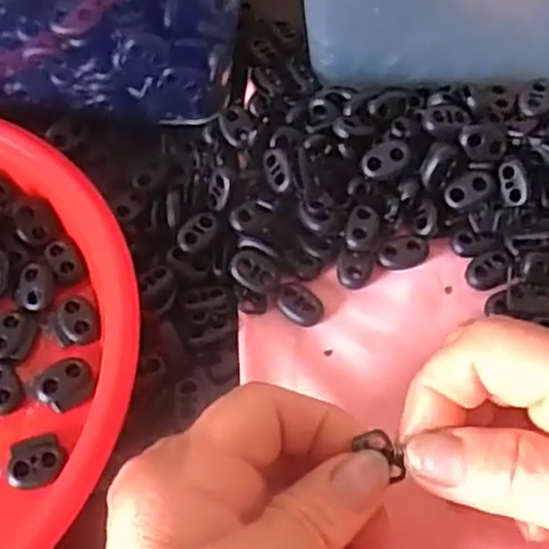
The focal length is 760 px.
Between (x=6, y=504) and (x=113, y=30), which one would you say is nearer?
(x=6, y=504)

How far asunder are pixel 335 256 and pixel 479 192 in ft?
0.218

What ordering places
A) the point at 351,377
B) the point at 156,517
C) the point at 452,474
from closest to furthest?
the point at 156,517, the point at 452,474, the point at 351,377

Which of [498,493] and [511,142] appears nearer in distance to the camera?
[498,493]

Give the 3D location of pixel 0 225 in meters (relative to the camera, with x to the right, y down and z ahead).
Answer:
(-0.115, -0.021, 0.314)

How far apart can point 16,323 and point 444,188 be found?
0.186 meters

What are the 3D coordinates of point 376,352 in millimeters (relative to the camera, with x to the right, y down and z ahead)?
(41, 31, 305)

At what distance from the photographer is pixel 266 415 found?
0.742 feet

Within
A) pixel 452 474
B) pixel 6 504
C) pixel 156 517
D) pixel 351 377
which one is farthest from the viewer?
pixel 351 377

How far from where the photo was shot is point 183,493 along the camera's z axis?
0.199 meters

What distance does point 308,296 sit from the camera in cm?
30.8

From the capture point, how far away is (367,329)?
1.014ft

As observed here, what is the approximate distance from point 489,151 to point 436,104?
0.031 meters

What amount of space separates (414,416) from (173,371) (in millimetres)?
104

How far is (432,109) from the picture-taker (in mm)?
325

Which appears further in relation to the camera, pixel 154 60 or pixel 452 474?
pixel 154 60

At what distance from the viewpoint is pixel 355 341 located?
0.307 metres

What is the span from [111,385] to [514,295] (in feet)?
0.530

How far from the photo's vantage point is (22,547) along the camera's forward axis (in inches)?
9.86

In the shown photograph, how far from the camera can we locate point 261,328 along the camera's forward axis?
30.7cm

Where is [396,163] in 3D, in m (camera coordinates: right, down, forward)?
(0.051, -0.046, 0.318)

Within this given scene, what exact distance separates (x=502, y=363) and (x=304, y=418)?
6.2 centimetres

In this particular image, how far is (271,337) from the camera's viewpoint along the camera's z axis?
1.004ft
